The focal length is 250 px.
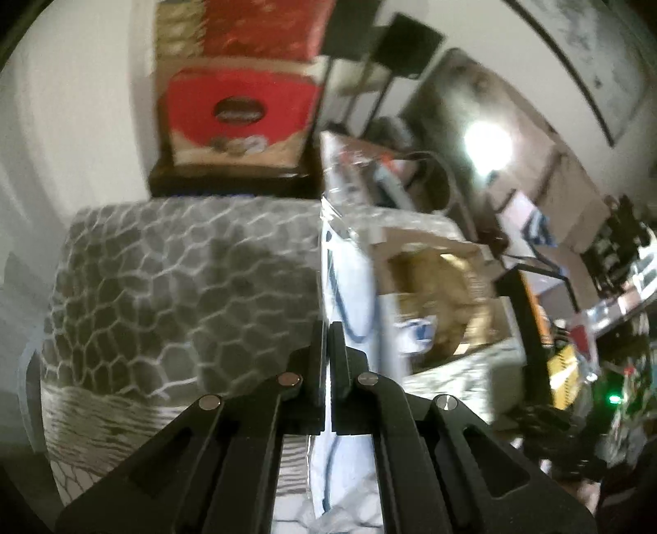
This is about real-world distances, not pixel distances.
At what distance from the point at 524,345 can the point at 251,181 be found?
67.1 centimetres

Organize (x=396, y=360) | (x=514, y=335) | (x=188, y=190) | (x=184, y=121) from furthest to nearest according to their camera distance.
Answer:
(x=188, y=190), (x=184, y=121), (x=514, y=335), (x=396, y=360)

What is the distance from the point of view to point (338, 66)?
751 millimetres

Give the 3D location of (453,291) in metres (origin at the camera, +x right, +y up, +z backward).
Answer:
(0.131, -0.027, -0.237)

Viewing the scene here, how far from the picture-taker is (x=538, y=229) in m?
0.865

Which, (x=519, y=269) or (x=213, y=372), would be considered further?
(x=519, y=269)

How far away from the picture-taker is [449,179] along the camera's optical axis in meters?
0.599

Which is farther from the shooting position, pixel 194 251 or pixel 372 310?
pixel 194 251

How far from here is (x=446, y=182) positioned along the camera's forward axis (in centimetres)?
62.7

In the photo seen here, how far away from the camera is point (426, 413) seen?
0.065m

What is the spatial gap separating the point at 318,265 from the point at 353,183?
16.75 inches

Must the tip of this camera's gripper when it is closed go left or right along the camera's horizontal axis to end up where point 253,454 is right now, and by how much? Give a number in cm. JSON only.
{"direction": "left", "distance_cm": 1.7}

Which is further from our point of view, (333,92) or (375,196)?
(333,92)

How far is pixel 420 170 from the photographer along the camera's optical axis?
0.745 m

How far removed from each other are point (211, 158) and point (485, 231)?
0.675 metres

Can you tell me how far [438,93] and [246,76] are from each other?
79.0 centimetres

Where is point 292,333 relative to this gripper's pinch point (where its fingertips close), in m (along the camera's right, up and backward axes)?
(-0.031, -0.030, -0.101)

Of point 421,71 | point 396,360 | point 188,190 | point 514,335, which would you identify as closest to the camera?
point 396,360

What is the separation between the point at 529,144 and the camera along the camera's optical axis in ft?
2.346

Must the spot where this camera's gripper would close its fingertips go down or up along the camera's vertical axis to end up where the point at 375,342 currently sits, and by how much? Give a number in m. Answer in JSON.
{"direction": "down", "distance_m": 0.027}

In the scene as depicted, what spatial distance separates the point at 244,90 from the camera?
0.410 m

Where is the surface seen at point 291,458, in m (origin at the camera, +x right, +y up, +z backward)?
(-0.029, -0.164, -0.168)

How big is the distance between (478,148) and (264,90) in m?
0.549

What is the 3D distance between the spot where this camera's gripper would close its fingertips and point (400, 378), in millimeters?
83

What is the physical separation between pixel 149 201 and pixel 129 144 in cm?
21.9

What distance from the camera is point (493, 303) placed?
0.867 ft

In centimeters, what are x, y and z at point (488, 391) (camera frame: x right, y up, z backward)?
(15.5, -12.1, -18.4)
